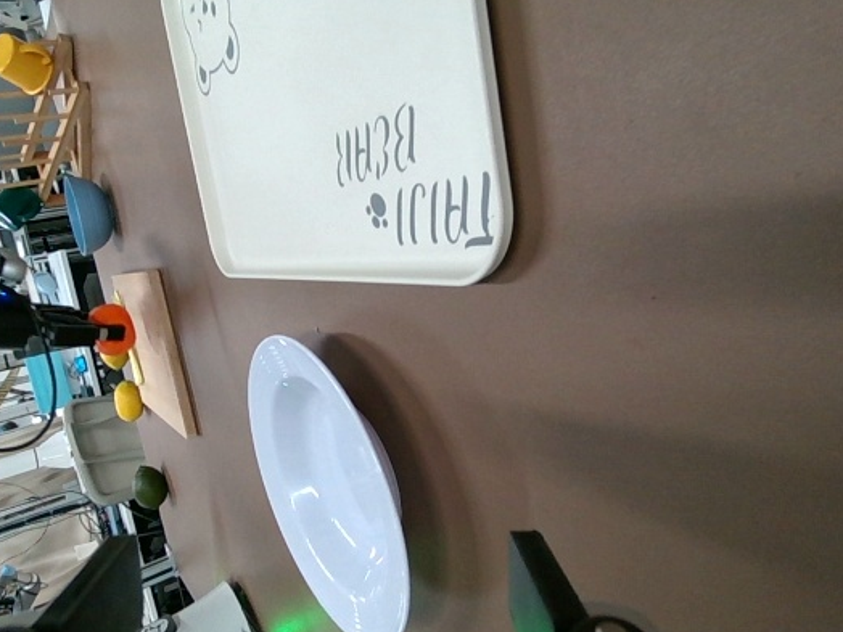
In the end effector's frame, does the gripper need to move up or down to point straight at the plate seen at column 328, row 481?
Down.
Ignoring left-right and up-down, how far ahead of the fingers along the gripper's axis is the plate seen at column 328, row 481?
About 30.6 cm.
